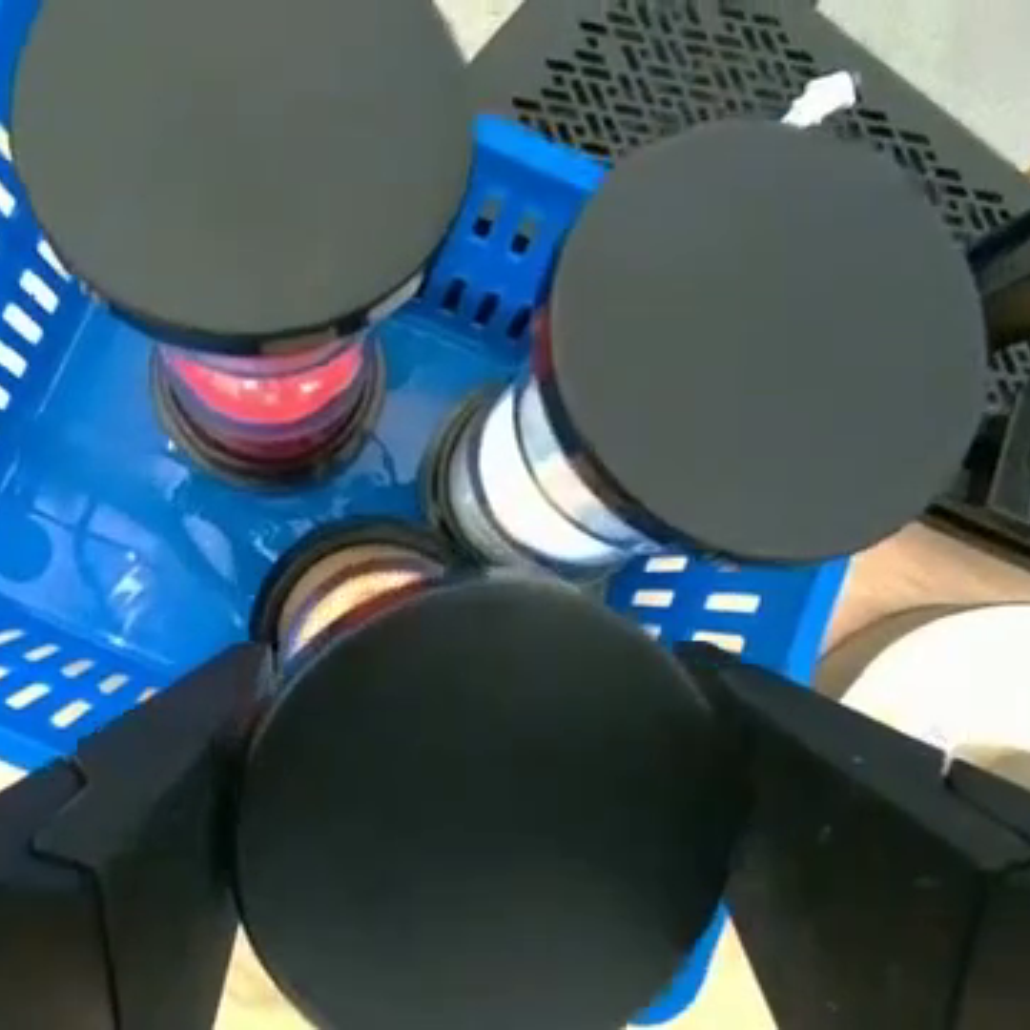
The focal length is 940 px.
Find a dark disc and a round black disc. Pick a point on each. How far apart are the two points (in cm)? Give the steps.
Dark disc: at (244, 127), depth ≈ 9.1 cm
Round black disc: at (765, 327), depth ≈ 9.2 cm
Offset across the image ≈ 5.5 cm
Depth offset = 9.2 - 9.1 = 0.1 cm
Distance = √(offset across the image² + depth offset²) = √(5.5² + 0.1²) = 5.5 cm
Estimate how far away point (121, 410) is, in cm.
18.7
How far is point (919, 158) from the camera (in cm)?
52.7
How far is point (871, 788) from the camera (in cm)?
7.0
